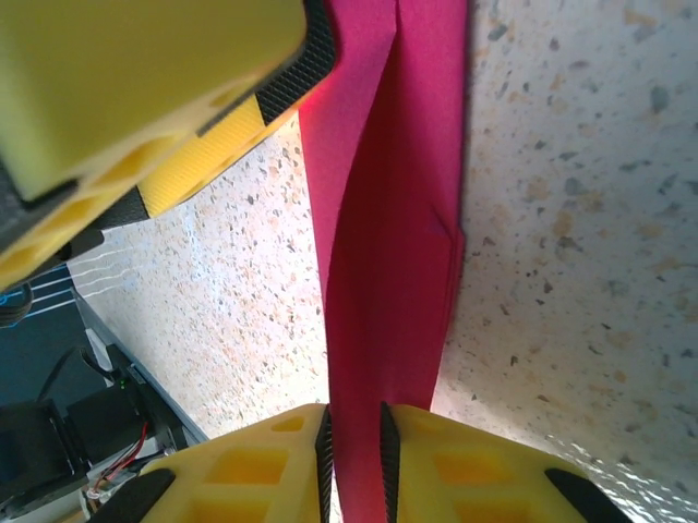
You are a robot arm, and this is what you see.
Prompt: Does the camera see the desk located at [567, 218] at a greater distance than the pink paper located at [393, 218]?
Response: no

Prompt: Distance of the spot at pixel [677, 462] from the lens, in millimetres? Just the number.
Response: 70

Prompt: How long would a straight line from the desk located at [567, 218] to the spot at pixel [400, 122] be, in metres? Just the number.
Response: 0.036

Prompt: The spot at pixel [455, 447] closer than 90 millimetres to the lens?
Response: yes

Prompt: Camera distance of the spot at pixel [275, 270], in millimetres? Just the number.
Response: 150

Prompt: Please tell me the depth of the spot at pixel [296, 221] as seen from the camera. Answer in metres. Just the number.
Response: 0.130

